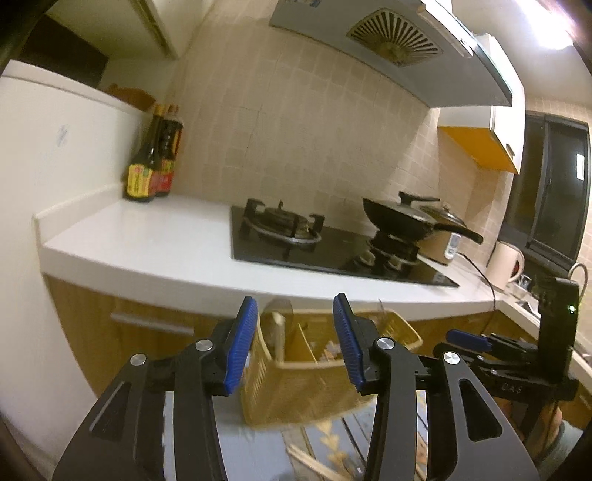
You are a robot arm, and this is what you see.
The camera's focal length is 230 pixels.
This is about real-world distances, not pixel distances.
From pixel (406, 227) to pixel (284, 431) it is 64 cm.
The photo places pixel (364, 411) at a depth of 26 cm.
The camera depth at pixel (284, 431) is 21 cm.
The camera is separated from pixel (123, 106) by 35 cm.
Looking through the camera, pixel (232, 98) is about 68 cm away.
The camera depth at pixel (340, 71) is 73 cm.
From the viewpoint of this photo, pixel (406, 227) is 66 cm away.
